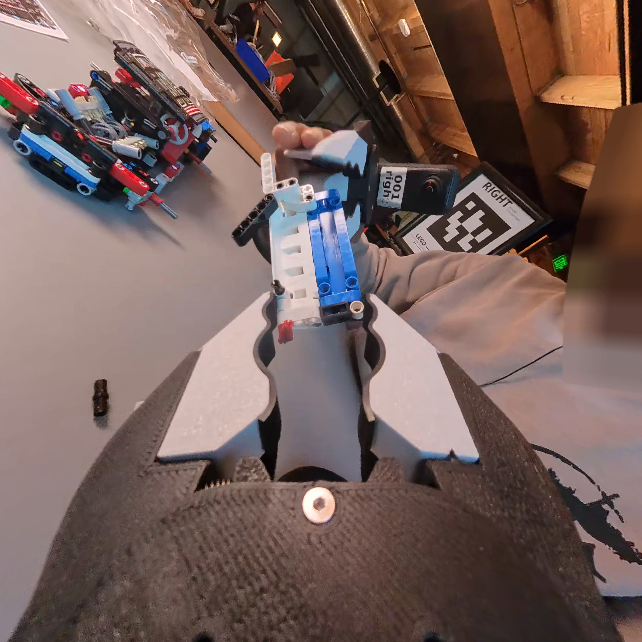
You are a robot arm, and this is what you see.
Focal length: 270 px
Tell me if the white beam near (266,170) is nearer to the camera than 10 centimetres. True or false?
False.
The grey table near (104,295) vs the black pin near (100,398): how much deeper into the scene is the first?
3.5 centimetres.
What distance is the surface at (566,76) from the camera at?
314.4 centimetres.
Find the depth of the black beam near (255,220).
15.8 centimetres.
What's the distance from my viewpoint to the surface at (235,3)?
281.3 centimetres.
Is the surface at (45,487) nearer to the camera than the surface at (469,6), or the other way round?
The surface at (45,487).
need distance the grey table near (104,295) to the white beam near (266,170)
12.5 centimetres.
